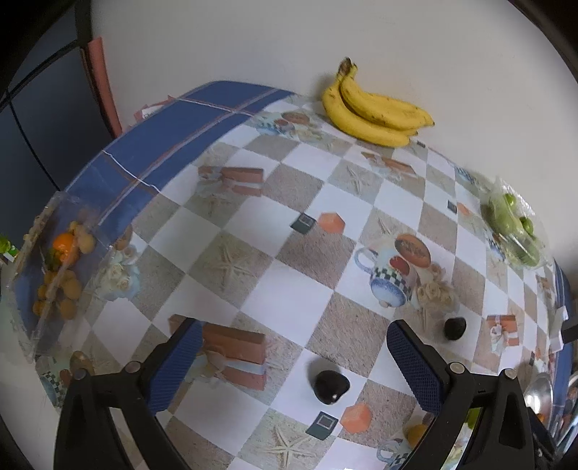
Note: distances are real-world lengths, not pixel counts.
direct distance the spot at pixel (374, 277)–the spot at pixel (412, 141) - 32.7 cm
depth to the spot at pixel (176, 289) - 19.4 cm
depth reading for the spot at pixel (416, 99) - 30.1 cm
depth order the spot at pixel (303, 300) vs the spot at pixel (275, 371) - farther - the spot at pixel (303, 300)
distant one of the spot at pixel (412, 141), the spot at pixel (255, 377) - the spot at pixel (412, 141)
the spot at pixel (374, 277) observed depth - 21.6 cm
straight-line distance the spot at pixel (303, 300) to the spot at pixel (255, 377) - 8.2 cm
